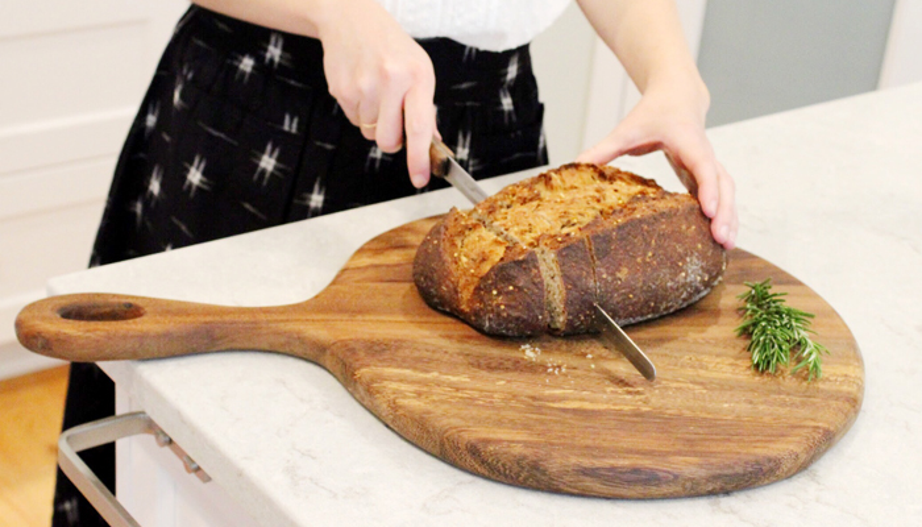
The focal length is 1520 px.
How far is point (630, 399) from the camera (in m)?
1.035
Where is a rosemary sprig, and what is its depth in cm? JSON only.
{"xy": [777, 332], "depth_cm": 108.8}
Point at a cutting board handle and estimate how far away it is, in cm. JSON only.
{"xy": [153, 328], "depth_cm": 105.8}
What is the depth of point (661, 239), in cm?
114.4
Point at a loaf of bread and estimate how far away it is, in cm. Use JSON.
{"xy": [569, 253], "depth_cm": 110.6}
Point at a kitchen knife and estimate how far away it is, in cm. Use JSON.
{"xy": [477, 195], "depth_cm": 120.6}
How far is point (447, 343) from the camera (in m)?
1.090
